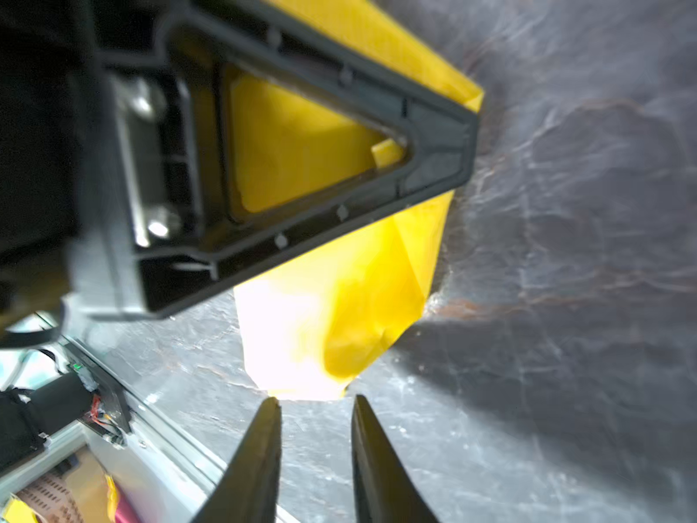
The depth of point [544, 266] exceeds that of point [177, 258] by 2.2 cm.
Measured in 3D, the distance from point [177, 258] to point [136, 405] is 36.5 cm.
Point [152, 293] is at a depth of 5.5 cm.
